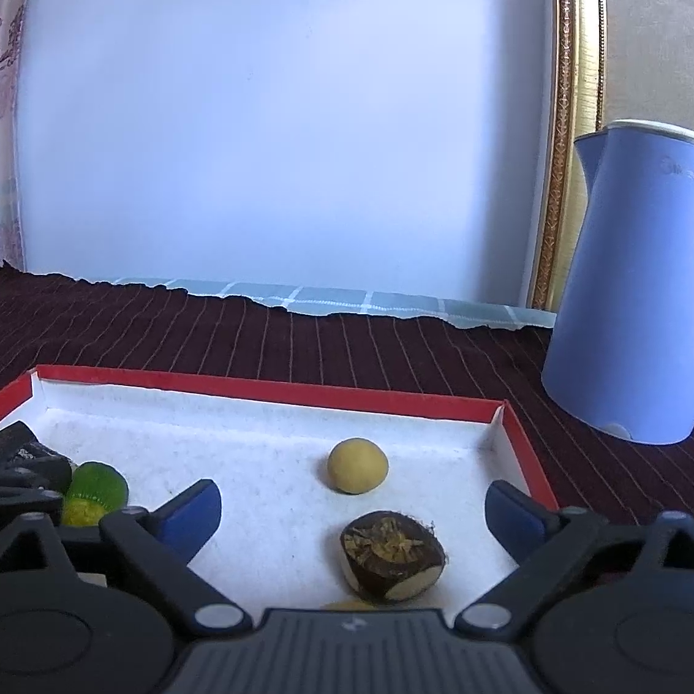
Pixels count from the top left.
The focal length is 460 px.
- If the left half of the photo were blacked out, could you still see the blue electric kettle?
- Yes.
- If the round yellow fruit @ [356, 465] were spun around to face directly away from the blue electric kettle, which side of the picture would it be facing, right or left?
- Left.
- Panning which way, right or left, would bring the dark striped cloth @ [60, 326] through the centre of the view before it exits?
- Left.
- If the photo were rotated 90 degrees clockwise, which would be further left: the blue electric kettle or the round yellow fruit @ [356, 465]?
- The round yellow fruit.
